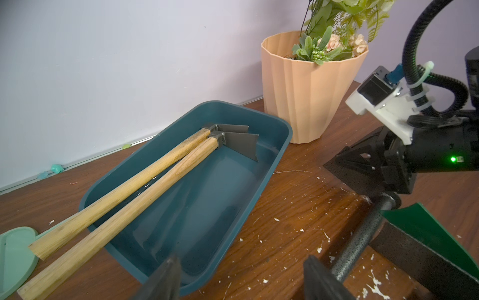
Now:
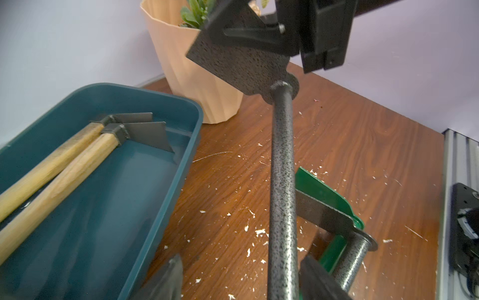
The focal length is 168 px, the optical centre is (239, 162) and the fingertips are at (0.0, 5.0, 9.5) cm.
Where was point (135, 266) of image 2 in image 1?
[226, 241]
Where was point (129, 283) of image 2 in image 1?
[220, 254]
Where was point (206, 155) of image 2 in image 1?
[286, 170]
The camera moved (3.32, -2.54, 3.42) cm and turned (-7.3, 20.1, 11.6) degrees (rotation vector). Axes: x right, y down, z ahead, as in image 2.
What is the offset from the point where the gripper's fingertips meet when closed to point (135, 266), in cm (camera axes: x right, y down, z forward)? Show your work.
Match in image 1: (226, 241)
Lens distortion: small
Corrected for the turn = (226, 241) rotated by (7.3, -20.1, -11.6) degrees = (180, 228)
Shift in x = 180 - 135 = 45 px
Pixels from centre = 180 - 239 = -59 px
Depth = (focal length · move right - pixels from centre · move ahead) / shift = (168 · 3.32 - (-59) · 3.42) / 45 = (557.76 - (-201.78)) / 45 = 759.54 / 45 = 16.9 cm
Right of the camera ≈ -10.5 cm
Down from the camera ≈ 9.7 cm
Offset = (right, down, depth) - fingertips = (-10.5, 9.7, 16.9) - (0.0, 5.0, 9.5) = (-10.5, 4.7, 7.4) cm
Is that point where the fingertips would close? no
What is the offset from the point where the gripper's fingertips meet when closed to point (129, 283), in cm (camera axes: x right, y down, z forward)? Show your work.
Match in image 1: (220, 254)
Lens distortion: small
Corrected for the turn = (220, 254) rotated by (7.3, -20.1, -11.6) degrees = (177, 242)
Shift in x = 177 - 129 = 48 px
Pixels from centre = 177 - 239 = -62 px
Depth = (focal length · move right - pixels from centre · move ahead) / shift = (168 · 3.32 - (-62) · 3.42) / 48 = (557.76 - (-212.04)) / 48 = 769.8 / 48 = 16.0 cm
Right of the camera ≈ -10.5 cm
Down from the camera ≈ 10.7 cm
Offset = (right, down, depth) - fingertips = (-10.5, 10.7, 16.0) - (0.0, 5.0, 9.5) = (-10.5, 5.7, 6.5) cm
Is that point where the fingertips would close? no
